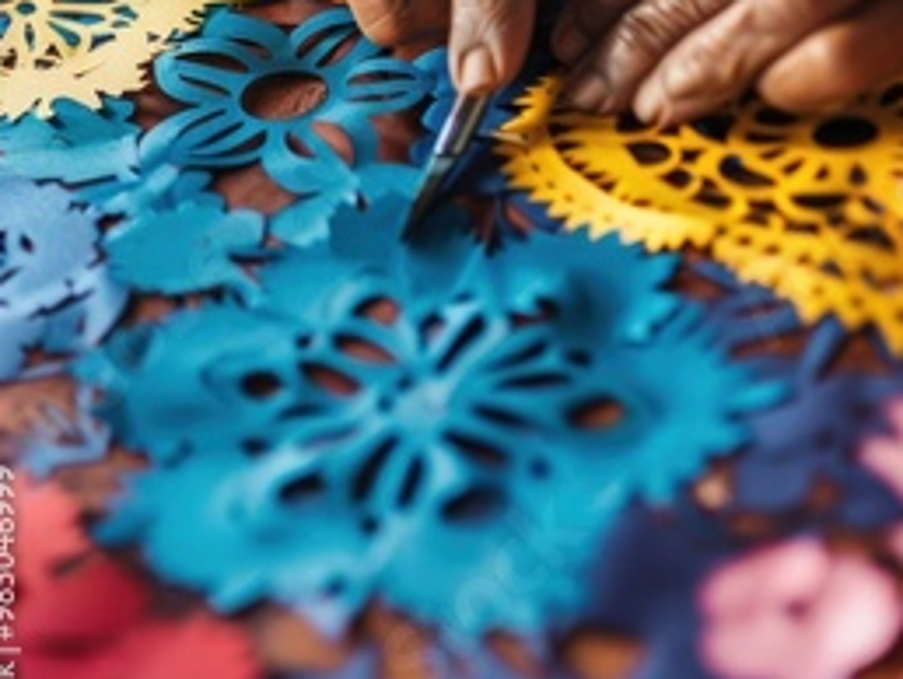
How long is the blue cut paper at (x=411, y=428), measured along its longest visible side? Tell me briefly.

Maybe 6 inches.

From this vantage point, how far off is the blue cut paper at (x=411, y=428)? Tell me briefly.

Somewhere near 28 inches.

